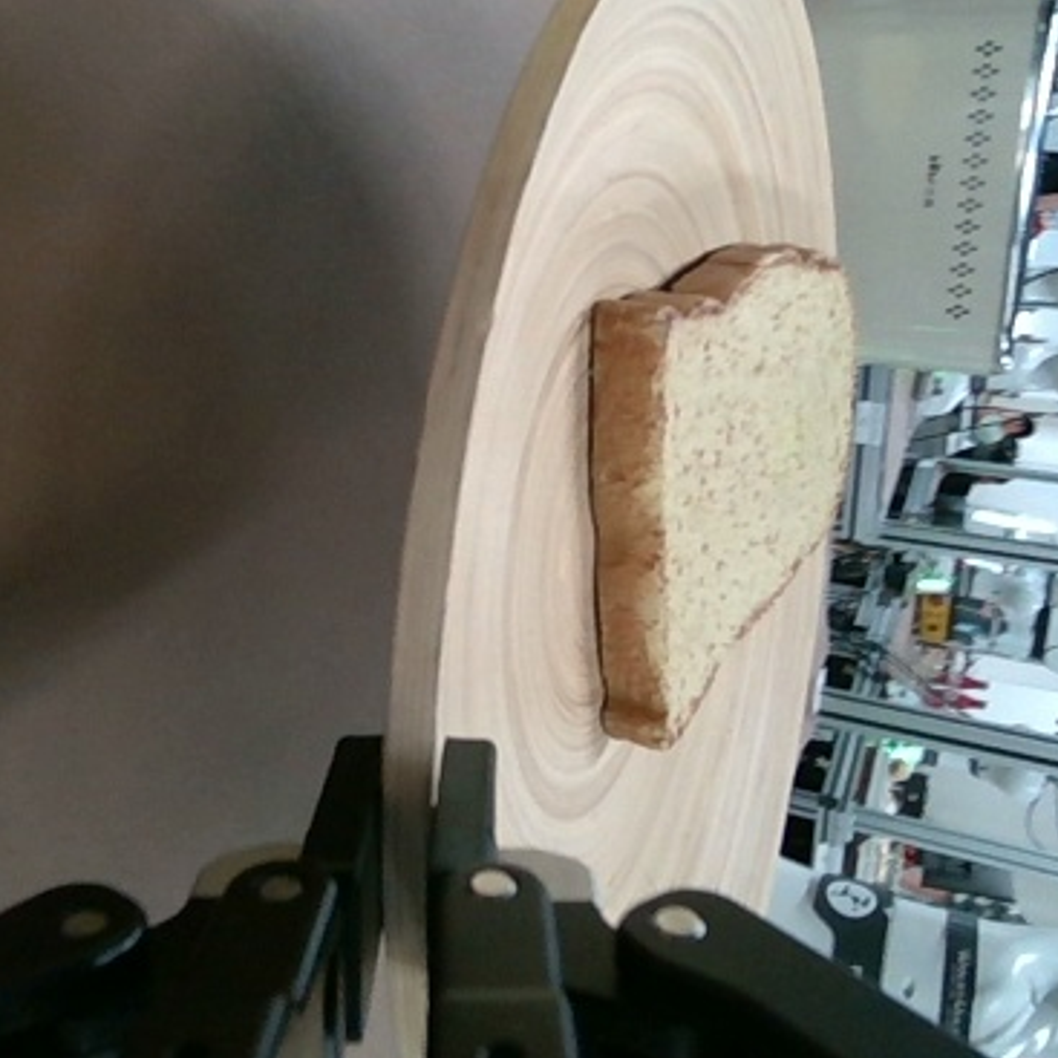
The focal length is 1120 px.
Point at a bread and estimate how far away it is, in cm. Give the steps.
Pixel: (719, 482)
Opposite edges: (720, 249), (720, 661)
Size in the image = 661 − 249 = 412 px
Physical size ≈ 10.6 cm
Distance = focal length × physical size / size in the image = 1120 × 10.6 / 412 = 28.8 cm
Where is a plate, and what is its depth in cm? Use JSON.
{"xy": [546, 445], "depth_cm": 22.7}
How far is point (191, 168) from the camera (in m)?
0.253
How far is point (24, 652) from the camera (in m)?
0.224
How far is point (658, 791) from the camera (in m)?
0.301
